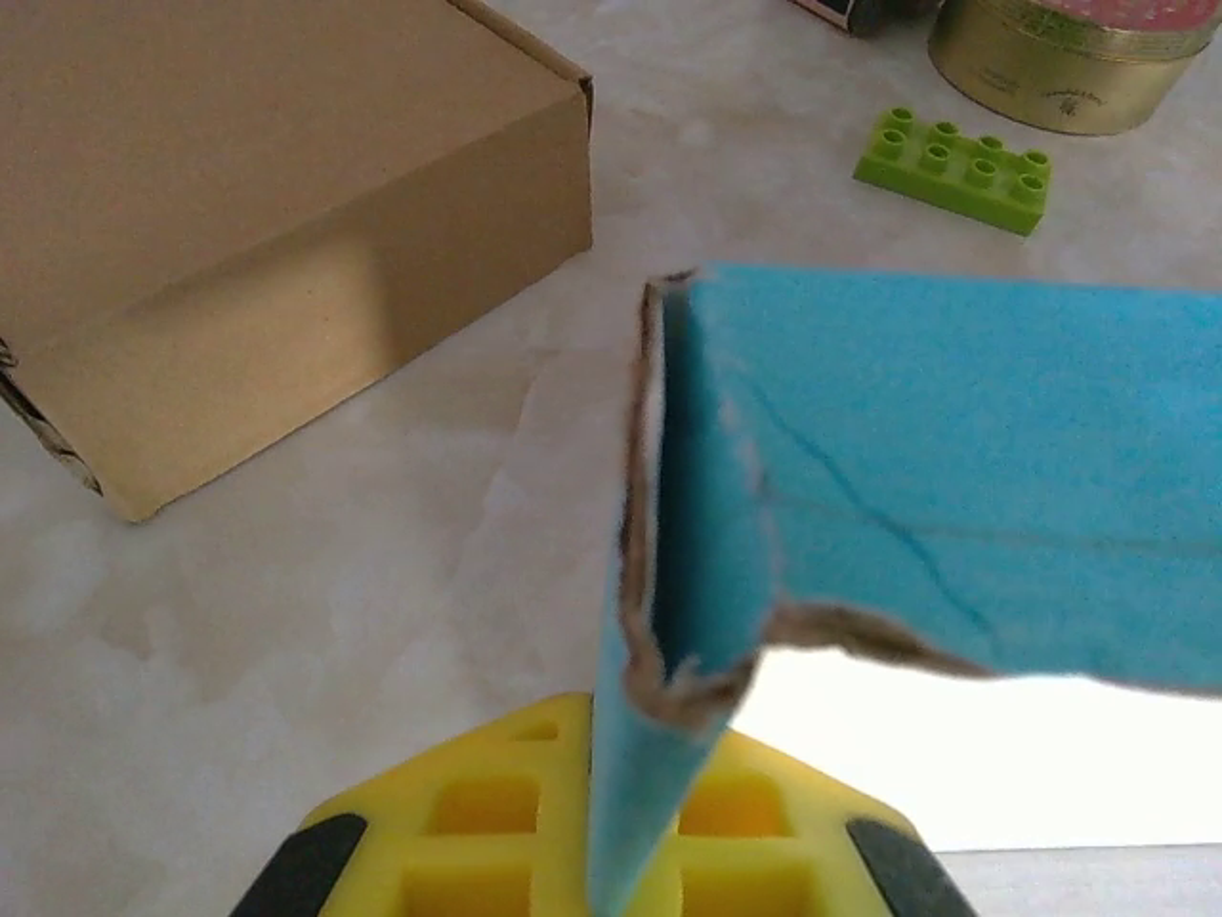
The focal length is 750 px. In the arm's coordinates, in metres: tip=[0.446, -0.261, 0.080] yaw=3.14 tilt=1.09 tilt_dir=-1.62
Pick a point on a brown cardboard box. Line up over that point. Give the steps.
Brown cardboard box: pixel (270, 195)
Going straight down, the gripper lands at: (572, 834)
Gap right in the picture ~ -0.073 m
Gap up in the picture ~ 0.114 m
Picture right, in the arm's axes = (cos(yaw), sin(yaw)) = (cos(3.14), sin(3.14)) = (-1.000, 0.002)
Picture up, in the arm's axes = (-sin(yaw), cos(yaw)) = (-0.002, -1.000)
Move = gap right * picture right + gap up * picture up = -0.073 * (-1.000, 0.002) + 0.114 * (-0.002, -1.000) = (0.073, -0.114) m
Goal = tip + move = (0.446, -0.261) + (0.073, -0.114) = (0.519, -0.375) m
Distance to move = sqrt(0.073**2 + (-0.114)**2) = 0.135 m
Lined up to begin with (within 0.02 m)? 0.135 >= 0.02, so no
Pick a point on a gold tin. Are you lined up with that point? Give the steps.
Gold tin: pixel (1054, 71)
Going straight down, the gripper lands at: (572, 834)
Gap right in the picture ~ 0.171 m
Gap up in the picture ~ 0.256 m
Picture right, in the arm's axes = (cos(yaw), sin(yaw)) = (cos(3.14), sin(3.14)) = (-1.000, 0.002)
Picture up, in the arm's axes = (-sin(yaw), cos(yaw)) = (-0.002, -1.000)
Move = gap right * picture right + gap up * picture up = 0.171 * (-1.000, 0.002) + 0.256 * (-0.002, -1.000) = (-0.172, -0.256) m
Goal = tip + move = (0.446, -0.261) + (-0.172, -0.256) = (0.274, -0.517) m
Distance to move = sqrt((-0.172)**2 + (-0.256)**2) = 0.308 m
Lined up (within 0.02 m)? 0.308 >= 0.02, so no
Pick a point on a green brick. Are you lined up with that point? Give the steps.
Green brick: pixel (969, 176)
Going straight down, the gripper lands at: (572, 834)
Gap right in the picture ~ 0.128 m
Gap up in the picture ~ 0.202 m
Picture right, in the arm's axes = (cos(yaw), sin(yaw)) = (cos(3.14), sin(3.14)) = (-1.000, 0.002)
Picture up, in the arm's axes = (-sin(yaw), cos(yaw)) = (-0.002, -1.000)
Move = gap right * picture right + gap up * picture up = 0.128 * (-1.000, 0.002) + 0.202 * (-0.002, -1.000) = (-0.128, -0.202) m
Goal = tip + move = (0.446, -0.261) + (-0.128, -0.202) = (0.318, -0.463) m
Distance to move = sqrt((-0.128)**2 + (-0.202)**2) = 0.239 m
Lined up (within 0.02 m)? 0.239 >= 0.02, so no
